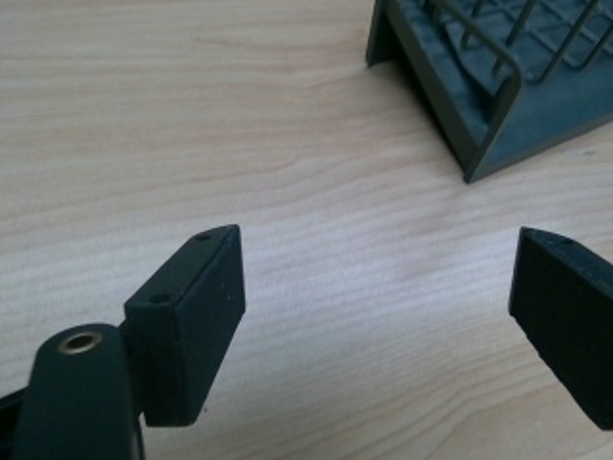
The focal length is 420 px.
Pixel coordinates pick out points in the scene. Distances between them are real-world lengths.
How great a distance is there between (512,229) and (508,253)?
0.045ft

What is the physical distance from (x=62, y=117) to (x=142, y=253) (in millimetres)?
82

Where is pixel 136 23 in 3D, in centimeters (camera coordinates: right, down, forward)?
(-9.3, -11.3, 23.5)

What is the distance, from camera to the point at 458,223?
18.0 cm

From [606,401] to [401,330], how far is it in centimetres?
8.8

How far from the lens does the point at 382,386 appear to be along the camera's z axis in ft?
0.469

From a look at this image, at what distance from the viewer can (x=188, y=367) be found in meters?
0.073

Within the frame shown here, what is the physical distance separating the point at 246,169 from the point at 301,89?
6.1cm

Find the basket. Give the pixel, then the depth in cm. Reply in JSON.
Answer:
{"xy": [546, 77], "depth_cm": 19.8}

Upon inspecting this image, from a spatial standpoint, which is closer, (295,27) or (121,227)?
(121,227)

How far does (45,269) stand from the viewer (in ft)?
0.512

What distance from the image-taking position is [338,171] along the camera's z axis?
0.190m

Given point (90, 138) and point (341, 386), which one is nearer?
point (341, 386)

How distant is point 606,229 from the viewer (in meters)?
0.184

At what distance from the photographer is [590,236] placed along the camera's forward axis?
0.595 ft

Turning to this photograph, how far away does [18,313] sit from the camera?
14.7 centimetres

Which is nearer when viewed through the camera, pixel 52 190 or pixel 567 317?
pixel 567 317

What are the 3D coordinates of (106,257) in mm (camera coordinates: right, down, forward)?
(-74, 10, 160)
